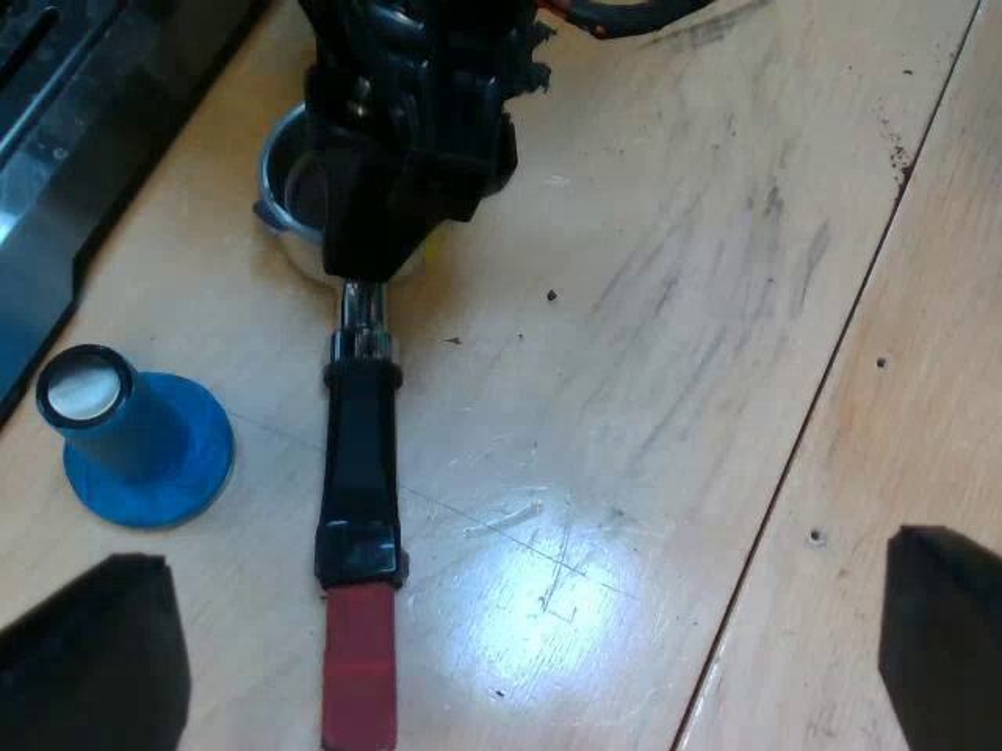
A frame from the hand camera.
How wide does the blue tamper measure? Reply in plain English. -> The blue tamper is approximately 4.9 centimetres in width.
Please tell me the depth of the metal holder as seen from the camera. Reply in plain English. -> In camera coordinates, the metal holder has a depth of 29.3 centimetres.
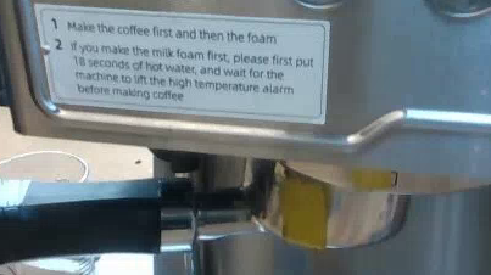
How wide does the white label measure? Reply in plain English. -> The white label is approximately 2.5 centimetres in width.
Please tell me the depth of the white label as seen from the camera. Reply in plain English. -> In camera coordinates, the white label has a depth of 17.7 centimetres.
